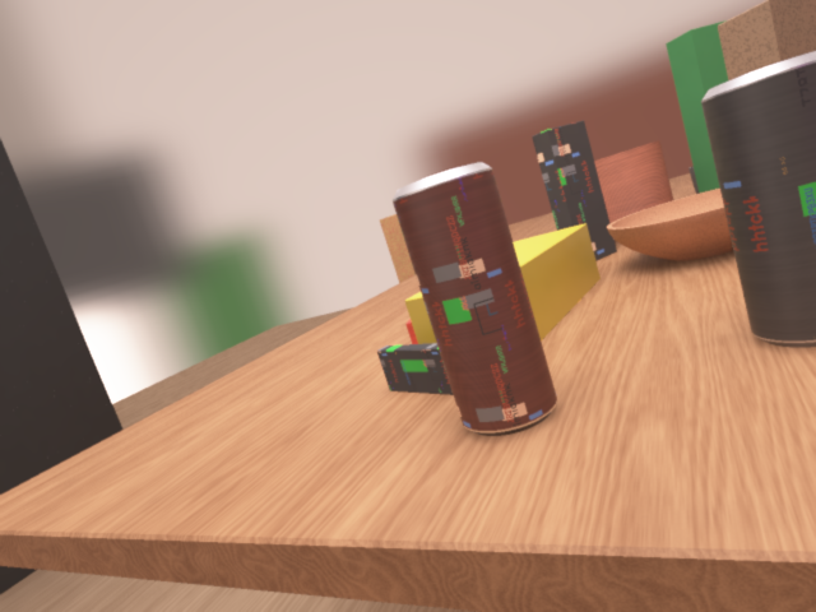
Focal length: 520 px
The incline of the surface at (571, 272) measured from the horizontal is 90 degrees.
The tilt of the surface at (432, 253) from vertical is 0 degrees.
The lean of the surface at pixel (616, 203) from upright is 0 degrees.
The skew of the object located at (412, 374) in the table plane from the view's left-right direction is 48 degrees.
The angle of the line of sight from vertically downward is 81 degrees.
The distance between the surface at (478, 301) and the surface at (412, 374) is 13 cm.
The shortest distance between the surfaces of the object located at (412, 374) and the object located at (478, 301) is 3 cm.
